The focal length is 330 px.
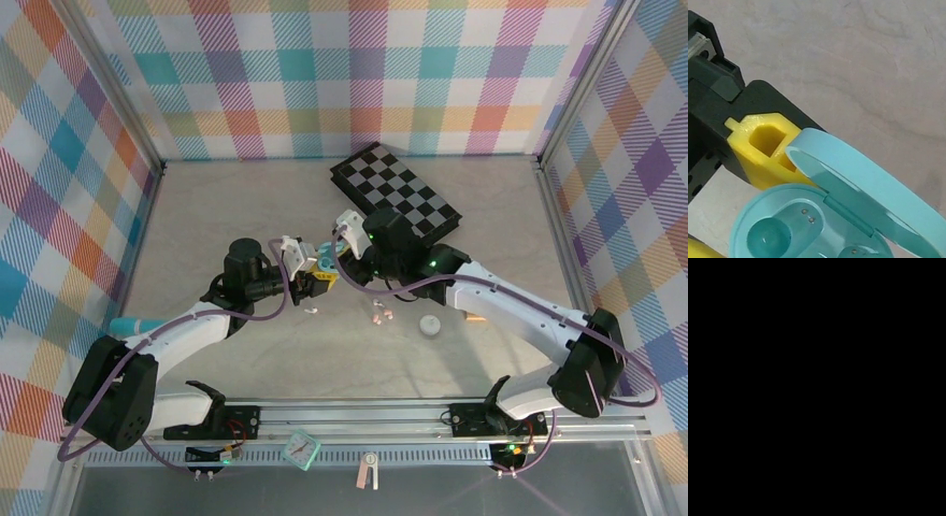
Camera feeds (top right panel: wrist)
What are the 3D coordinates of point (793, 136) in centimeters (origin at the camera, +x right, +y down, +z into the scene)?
(-0.8, 0.3, 12.1)

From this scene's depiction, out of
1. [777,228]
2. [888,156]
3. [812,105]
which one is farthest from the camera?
[812,105]

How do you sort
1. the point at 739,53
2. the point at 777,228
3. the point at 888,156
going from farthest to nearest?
1. the point at 739,53
2. the point at 888,156
3. the point at 777,228

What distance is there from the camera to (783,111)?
123 millimetres

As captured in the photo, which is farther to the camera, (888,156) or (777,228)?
(888,156)

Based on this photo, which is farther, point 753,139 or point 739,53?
point 739,53

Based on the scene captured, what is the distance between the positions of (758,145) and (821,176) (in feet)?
0.084

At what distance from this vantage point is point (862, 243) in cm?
11.1

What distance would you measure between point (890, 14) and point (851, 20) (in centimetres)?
5.2

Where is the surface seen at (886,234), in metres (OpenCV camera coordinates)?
(0.025, 0.038, 0.114)

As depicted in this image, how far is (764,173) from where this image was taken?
12.5 cm

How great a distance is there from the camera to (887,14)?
454mm

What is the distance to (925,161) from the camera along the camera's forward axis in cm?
33.5

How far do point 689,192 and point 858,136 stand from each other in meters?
0.233

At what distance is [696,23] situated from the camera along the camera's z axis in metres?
0.134

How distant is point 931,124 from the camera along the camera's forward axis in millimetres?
357

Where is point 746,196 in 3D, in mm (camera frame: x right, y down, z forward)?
(-71, 70, 351)

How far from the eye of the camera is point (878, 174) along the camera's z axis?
8.2cm

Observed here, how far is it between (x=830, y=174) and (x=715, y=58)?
0.067 metres

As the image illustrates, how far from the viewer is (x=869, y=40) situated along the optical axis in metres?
0.434

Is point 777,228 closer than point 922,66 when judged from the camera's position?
Yes

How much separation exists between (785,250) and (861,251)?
2.5 cm
